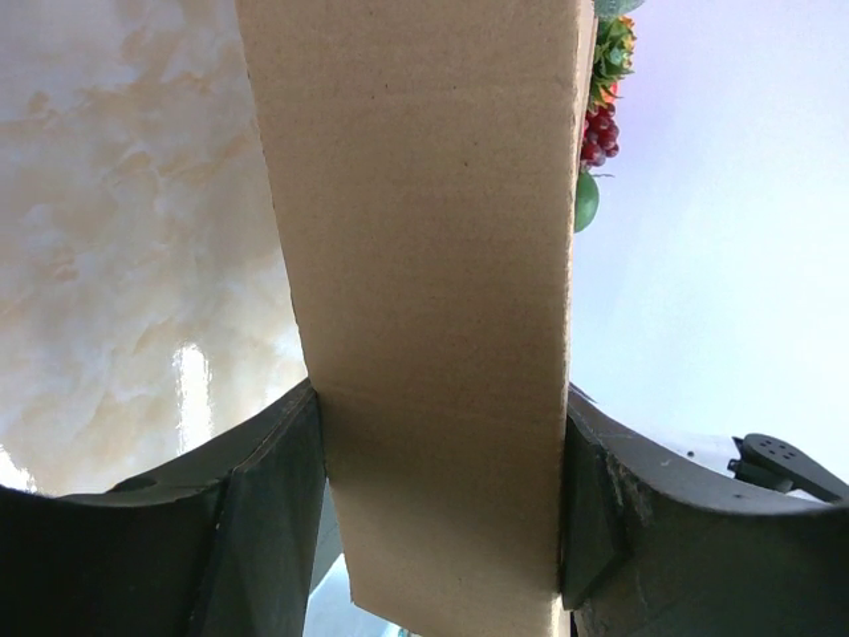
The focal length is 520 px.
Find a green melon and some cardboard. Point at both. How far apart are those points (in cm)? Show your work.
Green melon: at (588, 189), depth ≈ 62.7 cm
Cardboard: at (419, 122), depth ≈ 9.0 cm
Difference in the image plane ≈ 22.9 cm
Depth difference = 62.7 − 9.0 = 53.7 cm
Distance = √(difference in the image plane² + depth difference²) = √(22.9² + 53.7²) = 58.4 cm
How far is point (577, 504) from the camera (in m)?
0.098
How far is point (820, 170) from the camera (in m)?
0.693
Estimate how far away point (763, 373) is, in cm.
80.1
